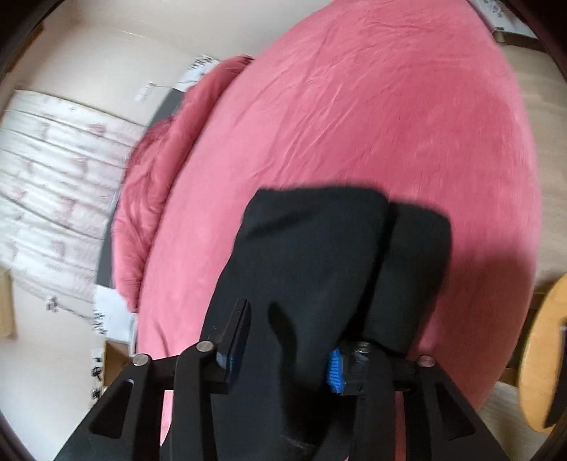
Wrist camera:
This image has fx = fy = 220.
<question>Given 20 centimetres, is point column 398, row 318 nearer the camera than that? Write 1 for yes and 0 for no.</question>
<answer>1</answer>
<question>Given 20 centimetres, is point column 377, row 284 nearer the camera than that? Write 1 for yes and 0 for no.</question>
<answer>1</answer>
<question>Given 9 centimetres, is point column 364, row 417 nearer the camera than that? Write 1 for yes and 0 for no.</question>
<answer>1</answer>
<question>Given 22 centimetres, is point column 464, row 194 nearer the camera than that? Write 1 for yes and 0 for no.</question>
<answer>1</answer>
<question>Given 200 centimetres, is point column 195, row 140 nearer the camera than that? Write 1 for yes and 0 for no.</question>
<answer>1</answer>
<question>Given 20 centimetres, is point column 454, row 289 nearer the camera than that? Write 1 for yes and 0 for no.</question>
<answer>1</answer>
